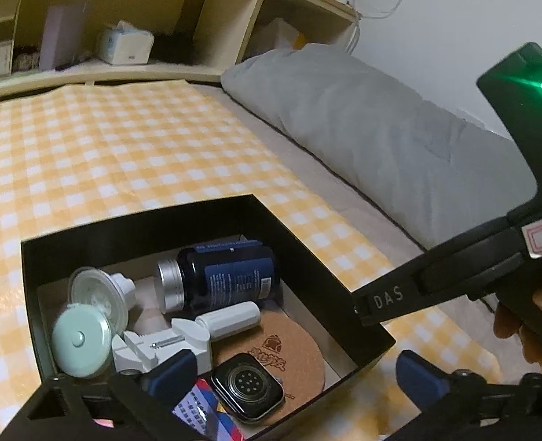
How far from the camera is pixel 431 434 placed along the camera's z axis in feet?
0.183

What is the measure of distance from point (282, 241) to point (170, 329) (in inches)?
4.36

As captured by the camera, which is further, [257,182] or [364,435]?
[257,182]

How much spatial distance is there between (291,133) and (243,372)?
0.466 m

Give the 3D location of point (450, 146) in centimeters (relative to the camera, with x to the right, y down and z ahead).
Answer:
(33.5, -15.4, 55.2)

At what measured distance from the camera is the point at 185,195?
368mm

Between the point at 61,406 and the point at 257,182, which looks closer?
the point at 61,406

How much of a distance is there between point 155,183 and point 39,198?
0.137 m

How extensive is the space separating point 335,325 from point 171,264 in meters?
0.127

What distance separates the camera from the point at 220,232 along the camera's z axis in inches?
11.52

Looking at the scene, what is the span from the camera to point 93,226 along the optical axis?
20.9 cm

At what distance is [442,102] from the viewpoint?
0.721 metres

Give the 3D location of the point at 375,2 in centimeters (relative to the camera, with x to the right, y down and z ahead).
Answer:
(28.3, -66.0, 78.1)

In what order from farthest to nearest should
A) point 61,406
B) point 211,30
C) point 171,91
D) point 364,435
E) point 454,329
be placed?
point 211,30 → point 171,91 → point 454,329 → point 364,435 → point 61,406

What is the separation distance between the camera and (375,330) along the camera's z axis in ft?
0.662

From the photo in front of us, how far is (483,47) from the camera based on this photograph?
0.601m

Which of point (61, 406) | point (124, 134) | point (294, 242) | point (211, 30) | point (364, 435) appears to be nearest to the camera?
point (61, 406)

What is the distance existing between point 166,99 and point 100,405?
22.73 inches

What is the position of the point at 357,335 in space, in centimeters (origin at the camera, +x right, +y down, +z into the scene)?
(6.1, 7.9, 21.4)

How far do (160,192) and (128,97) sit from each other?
0.287 m

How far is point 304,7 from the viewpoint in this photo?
2.971ft

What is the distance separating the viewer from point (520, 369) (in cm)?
29.1

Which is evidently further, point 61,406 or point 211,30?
point 211,30
